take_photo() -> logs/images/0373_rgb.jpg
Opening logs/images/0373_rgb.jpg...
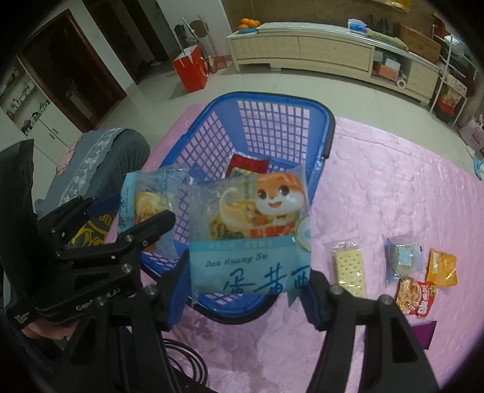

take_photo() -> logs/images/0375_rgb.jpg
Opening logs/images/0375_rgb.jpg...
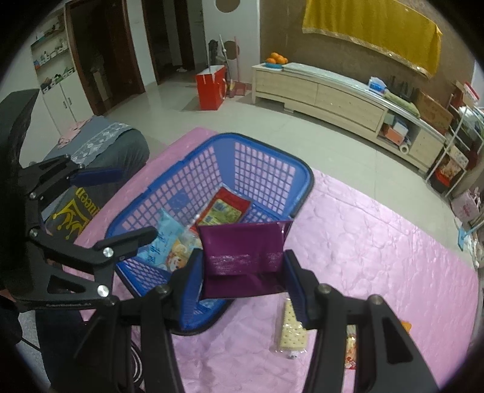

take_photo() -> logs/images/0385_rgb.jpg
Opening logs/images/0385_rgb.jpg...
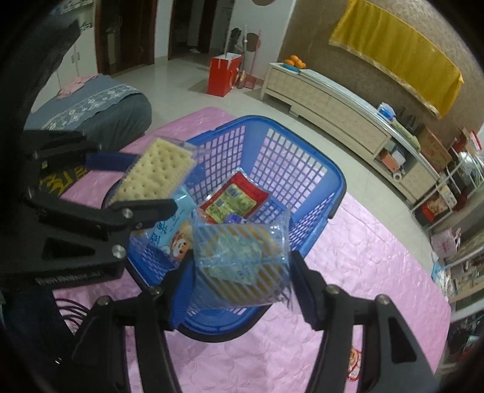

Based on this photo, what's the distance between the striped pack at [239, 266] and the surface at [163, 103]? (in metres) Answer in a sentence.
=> I get 1.585 metres.
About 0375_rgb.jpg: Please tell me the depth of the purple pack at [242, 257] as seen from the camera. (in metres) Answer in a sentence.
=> The purple pack at [242, 257] sits about 0.110 metres away.
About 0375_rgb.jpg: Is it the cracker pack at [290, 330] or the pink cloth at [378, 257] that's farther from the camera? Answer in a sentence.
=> The pink cloth is more distant.
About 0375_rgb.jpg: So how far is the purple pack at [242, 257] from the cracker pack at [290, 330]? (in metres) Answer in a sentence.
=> I'd say 0.199 metres.
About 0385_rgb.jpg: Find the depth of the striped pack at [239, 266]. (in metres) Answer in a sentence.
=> The striped pack at [239, 266] sits about 0.100 metres away.
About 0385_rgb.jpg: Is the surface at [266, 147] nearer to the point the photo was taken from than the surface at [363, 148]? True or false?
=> true
